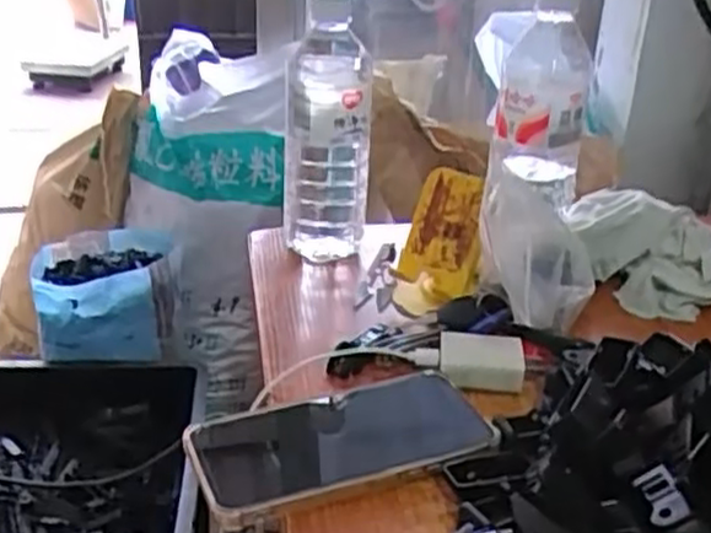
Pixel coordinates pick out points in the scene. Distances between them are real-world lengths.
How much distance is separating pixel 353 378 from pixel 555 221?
208 mm

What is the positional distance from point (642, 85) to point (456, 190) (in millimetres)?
1161

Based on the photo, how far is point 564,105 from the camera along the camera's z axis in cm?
63.0

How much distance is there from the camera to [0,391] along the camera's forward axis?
3.474ft

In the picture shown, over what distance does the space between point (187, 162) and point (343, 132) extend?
2.108 feet

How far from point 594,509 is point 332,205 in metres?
0.352

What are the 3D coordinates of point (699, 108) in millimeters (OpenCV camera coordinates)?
(642, -295, 1632)

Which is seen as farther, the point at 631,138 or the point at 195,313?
the point at 631,138

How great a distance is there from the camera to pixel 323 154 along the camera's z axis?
25.66 inches

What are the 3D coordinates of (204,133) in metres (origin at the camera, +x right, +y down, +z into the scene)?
(-0.225, -0.198, 1.273)

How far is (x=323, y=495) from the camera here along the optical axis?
44.3 centimetres

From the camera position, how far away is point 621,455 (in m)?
0.415

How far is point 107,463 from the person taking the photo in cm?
101.2

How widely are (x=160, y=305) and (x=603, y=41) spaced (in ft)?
3.630

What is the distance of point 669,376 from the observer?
47.1 cm

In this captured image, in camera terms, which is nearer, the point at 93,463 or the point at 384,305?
the point at 384,305

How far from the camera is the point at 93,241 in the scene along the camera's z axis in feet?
3.786

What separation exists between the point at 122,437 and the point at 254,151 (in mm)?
434

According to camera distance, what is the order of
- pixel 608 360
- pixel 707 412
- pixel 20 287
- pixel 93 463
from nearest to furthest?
pixel 707 412 → pixel 608 360 → pixel 93 463 → pixel 20 287

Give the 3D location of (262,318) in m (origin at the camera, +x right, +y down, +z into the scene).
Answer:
(-0.066, 0.037, 0.606)

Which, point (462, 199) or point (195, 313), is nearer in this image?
point (462, 199)

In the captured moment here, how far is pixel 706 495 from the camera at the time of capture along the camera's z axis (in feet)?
1.215

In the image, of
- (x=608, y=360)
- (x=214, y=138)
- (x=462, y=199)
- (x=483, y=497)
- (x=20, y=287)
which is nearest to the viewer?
(x=483, y=497)
